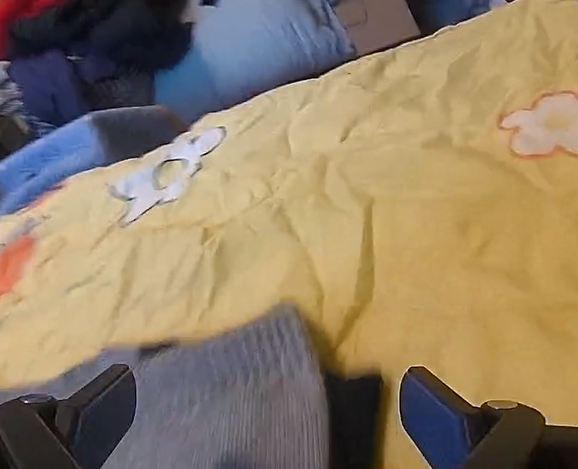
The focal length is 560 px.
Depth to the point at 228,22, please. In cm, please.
about 148.1 cm
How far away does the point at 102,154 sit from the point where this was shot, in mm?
about 659 mm
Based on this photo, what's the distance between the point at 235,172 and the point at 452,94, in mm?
about 145 mm
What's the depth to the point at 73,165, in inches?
about 25.9 in
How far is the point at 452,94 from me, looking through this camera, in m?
about 0.317 m
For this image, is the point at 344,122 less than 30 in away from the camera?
yes
